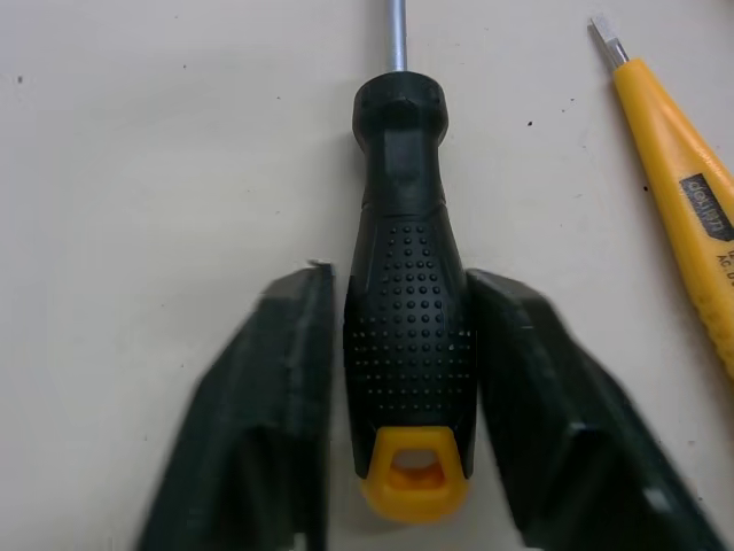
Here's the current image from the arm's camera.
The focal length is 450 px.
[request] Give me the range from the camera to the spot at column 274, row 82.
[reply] 11.9 cm
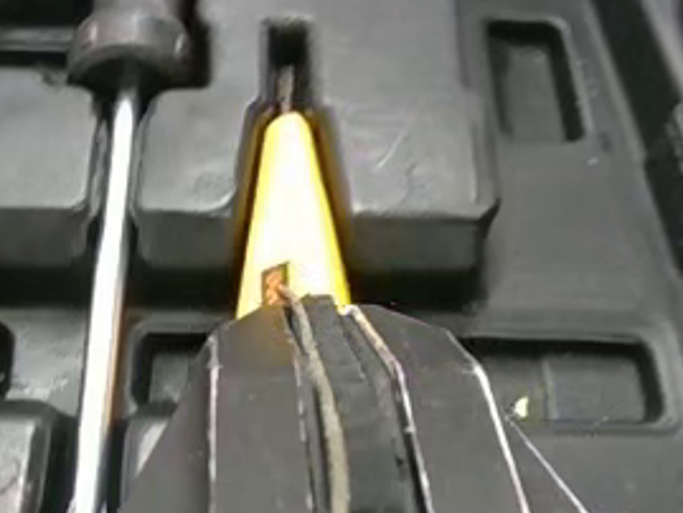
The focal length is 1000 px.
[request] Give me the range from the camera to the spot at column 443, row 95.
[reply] 15.1 cm
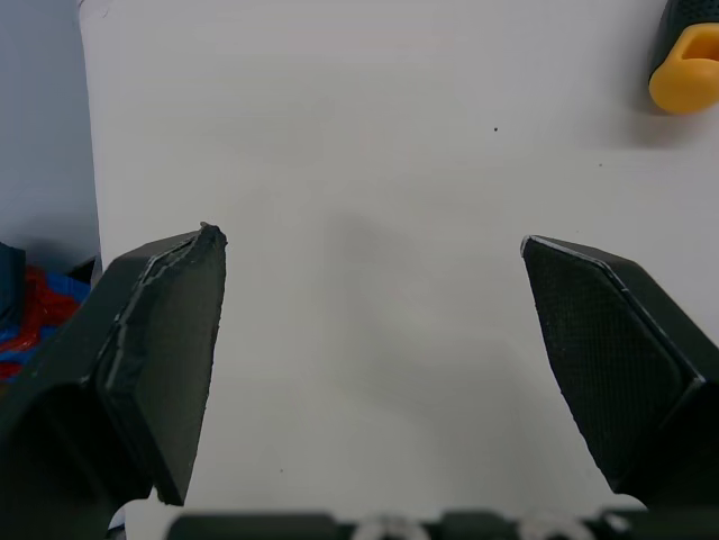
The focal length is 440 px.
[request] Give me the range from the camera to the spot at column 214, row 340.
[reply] 9.1 cm
